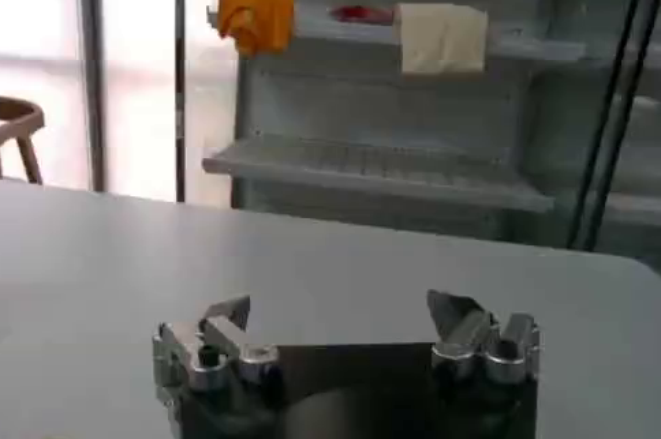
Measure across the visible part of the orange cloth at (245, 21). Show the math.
Actual size ≈ 18.0 cm
Opposite edges: (219, 21), (292, 21)
Size in the image = 292 − 219 = 73 px
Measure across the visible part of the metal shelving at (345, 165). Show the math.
Actual size ≈ 86.4 cm
Opposite edges: (221, 151), (534, 188)
Size in the image = √((534 − 221)² + (188 − 151)²) = 315 px
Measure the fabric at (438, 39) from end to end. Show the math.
Actual size ≈ 19.3 cm
Opposite edges: (402, 39), (486, 39)
Size in the image = 486 − 402 = 84 px
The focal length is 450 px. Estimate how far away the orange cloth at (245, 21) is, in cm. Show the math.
Distance from the camera = focal length × actual size / size in the image = 450 × 18.0 / 73 = 111.0 cm
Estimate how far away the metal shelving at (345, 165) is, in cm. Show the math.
Distance from the camera = focal length × actual size / size in the image = 450 × 86.4 / 315 = 123.4 cm
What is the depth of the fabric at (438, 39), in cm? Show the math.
Distance from the camera = focal length × actual size / size in the image = 450 × 19.3 / 84 = 103.4 cm
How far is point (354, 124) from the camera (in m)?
1.482
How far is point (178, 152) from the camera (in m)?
1.085
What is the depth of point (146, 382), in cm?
29.8
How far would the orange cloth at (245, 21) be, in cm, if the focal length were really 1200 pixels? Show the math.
Distance from the camera = focal length × actual size / size in the image = 1200 × 18.0 / 73 = 295.9 cm
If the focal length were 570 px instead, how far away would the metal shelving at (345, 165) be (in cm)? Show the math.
Distance from the camera = focal length × actual size / size in the image = 570 × 86.4 / 315 = 156.3 cm
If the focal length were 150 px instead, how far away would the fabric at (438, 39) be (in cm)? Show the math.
Distance from the camera = focal length × actual size / size in the image = 150 × 19.3 / 84 = 34.5 cm
